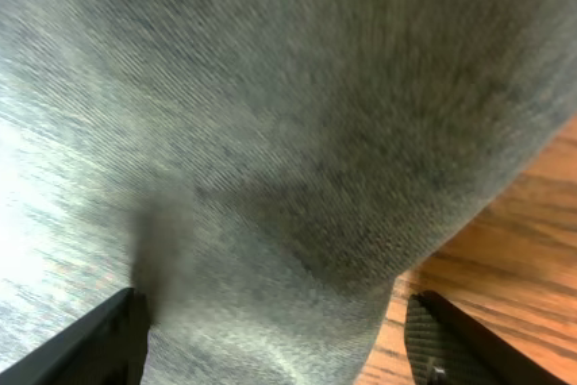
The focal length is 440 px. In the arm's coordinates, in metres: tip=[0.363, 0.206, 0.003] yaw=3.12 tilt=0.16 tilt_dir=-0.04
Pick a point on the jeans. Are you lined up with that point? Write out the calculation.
Jeans: pixel (227, 97)
Spot straight below the gripper: (280, 288)
Error right in the image ≈ -0.011 m
Error up in the image ≈ 0.045 m
Image right, in the arm's axes = (cos(yaw), sin(yaw)) = (cos(3.12), sin(3.12)) = (-1.000, 0.022)
Image up, in the arm's axes = (-sin(yaw), cos(yaw)) = (-0.022, -1.000)
Move = error right * image right + error up * image up = -0.011 * (-1.000, 0.022) + 0.045 * (-0.022, -1.000) = (0.010, -0.045) m
Goal = tip + move = (0.363, 0.206) + (0.010, -0.045) = (0.373, 0.161) m
Length of the move = sqrt(0.010^2 + (-0.045)^2) = 0.046 m
Lined up (within 0.02 m)? 0.046 >= 0.02, so no
